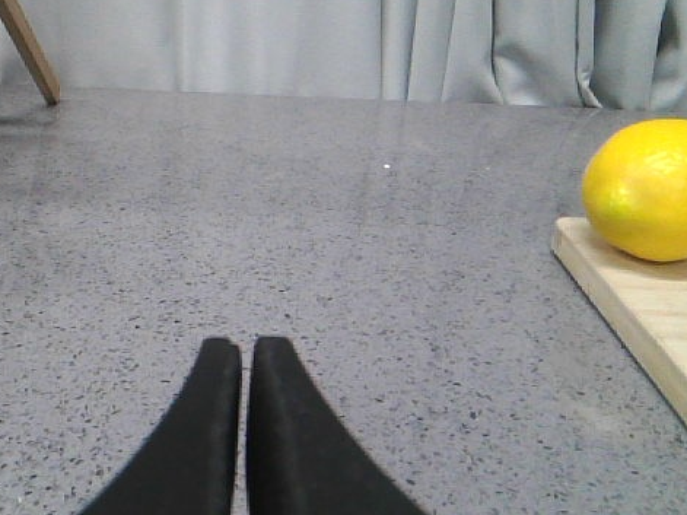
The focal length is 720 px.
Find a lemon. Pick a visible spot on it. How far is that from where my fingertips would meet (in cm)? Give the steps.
Where the fingertips would meet: at (244, 387), depth ≈ 11.6 cm
Lemon: at (649, 175), depth ≈ 31.2 cm
Forward = object depth - fingertip depth = 31.2 - 11.6 = 19.6 cm
Right of the fingertips ≈ 17.4 cm
Down from the fingertips ≈ -3.6 cm
Straight-line distance = sqrt(forward^2 + right^2 + down^2) = sqrt(19.6^2 + 17.4^2 + (-3.6)^2) = 26.5 cm
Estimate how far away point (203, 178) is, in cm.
48.0
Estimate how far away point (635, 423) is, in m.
0.26
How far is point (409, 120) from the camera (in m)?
0.63
